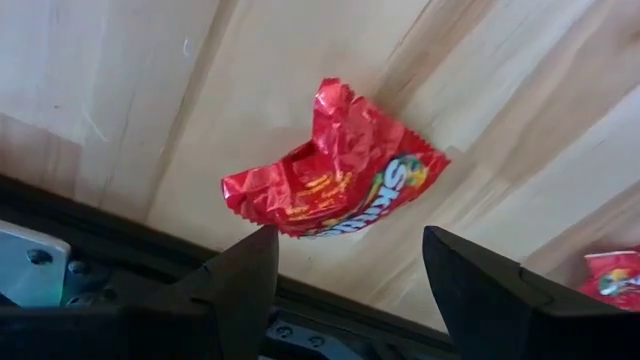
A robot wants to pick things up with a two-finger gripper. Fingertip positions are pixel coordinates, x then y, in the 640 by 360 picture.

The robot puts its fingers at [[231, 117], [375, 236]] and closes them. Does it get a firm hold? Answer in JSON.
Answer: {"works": true}

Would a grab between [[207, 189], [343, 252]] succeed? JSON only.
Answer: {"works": false, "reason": "slips"}

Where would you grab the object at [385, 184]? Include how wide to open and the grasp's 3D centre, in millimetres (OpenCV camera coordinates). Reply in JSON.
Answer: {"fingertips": [[344, 235], [348, 42]], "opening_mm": 89, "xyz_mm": [9, -10, 131]}

